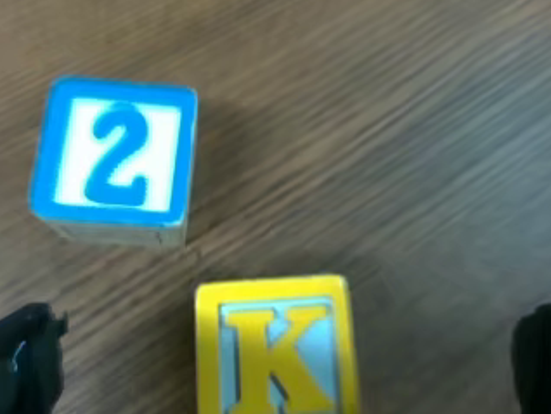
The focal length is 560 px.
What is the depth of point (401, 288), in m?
0.143
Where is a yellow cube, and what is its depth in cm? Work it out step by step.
Position in the image: (272, 331)
Edge pixels: (198, 365), (353, 357)
Apparent size = √((353 − 198)² + (365 − 357)²) = 155 px
Physical size ≈ 2.9 cm
Depth = focal length × physical size ÷ apparent size = 560 × 2.9 ÷ 155 = 10.5 cm
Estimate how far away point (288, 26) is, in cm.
16.2
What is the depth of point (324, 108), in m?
0.156
